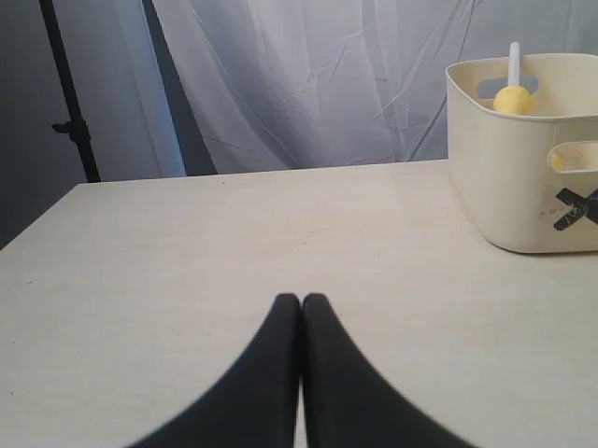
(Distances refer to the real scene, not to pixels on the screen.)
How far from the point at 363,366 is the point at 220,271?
417 millimetres

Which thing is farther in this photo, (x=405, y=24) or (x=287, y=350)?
(x=405, y=24)

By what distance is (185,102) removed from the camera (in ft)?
3.23

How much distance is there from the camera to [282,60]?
81.8cm

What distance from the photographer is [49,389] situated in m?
0.37

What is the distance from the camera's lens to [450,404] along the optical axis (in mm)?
318

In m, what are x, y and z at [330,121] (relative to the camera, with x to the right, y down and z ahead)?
(0.059, -0.150, 0.852)

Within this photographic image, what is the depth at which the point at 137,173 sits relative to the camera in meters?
1.11

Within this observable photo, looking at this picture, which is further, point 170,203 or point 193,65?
point 193,65

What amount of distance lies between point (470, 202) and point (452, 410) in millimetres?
254

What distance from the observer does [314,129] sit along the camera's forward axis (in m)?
0.87

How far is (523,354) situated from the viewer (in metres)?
0.35

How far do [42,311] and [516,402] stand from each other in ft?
1.39

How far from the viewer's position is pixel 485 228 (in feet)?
1.55

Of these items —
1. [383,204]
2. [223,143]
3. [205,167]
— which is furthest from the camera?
[205,167]

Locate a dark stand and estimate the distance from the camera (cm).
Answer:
(70, 92), 78.7 cm

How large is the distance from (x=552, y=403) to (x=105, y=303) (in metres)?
0.39

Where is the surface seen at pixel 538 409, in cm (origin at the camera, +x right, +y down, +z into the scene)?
(15.9, 13.7, 30.8)
